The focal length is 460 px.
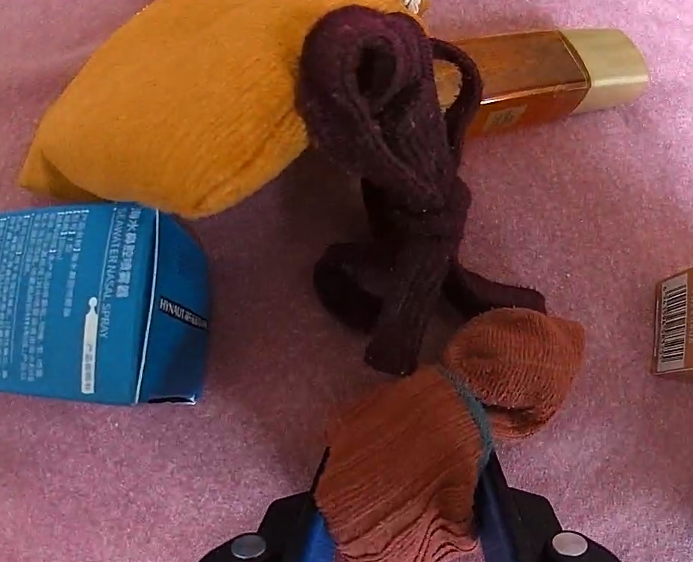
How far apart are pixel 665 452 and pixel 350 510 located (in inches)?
4.96

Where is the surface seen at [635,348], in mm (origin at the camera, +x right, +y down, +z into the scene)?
(105, 22, 142)

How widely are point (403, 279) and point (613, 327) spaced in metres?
0.09

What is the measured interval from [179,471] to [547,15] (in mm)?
246

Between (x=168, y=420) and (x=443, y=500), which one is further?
(x=168, y=420)

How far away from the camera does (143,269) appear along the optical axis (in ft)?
0.33

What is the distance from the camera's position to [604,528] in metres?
0.12

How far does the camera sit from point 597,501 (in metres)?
0.13

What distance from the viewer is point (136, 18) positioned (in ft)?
0.34

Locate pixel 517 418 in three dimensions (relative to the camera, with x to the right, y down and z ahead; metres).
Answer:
(0.043, 0.034, 0.106)

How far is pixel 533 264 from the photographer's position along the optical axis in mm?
150

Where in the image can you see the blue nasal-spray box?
(12, 305)

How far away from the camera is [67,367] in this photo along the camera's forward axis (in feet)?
0.31

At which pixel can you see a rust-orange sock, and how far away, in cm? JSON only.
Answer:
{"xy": [415, 484], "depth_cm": 9.2}

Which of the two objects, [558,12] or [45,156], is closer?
[45,156]

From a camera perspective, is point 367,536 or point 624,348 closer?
point 367,536

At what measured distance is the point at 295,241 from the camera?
153 mm

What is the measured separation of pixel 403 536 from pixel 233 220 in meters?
0.11

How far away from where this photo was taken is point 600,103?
0.16 meters
